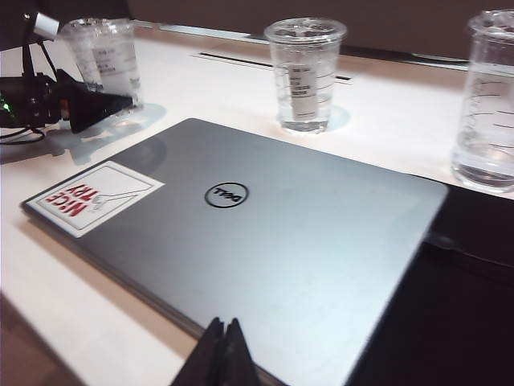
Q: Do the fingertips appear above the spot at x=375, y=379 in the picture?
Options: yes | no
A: yes
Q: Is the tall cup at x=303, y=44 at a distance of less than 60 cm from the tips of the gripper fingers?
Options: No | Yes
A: Yes
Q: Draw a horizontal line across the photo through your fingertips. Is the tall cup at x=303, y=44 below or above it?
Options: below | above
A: above
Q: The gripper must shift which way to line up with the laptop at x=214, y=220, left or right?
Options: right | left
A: left
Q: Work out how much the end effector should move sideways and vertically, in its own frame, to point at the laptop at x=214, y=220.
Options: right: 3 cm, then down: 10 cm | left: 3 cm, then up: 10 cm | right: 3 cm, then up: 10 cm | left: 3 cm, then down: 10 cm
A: left: 3 cm, then down: 10 cm
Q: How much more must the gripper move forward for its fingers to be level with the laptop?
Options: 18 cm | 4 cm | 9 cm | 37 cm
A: 18 cm
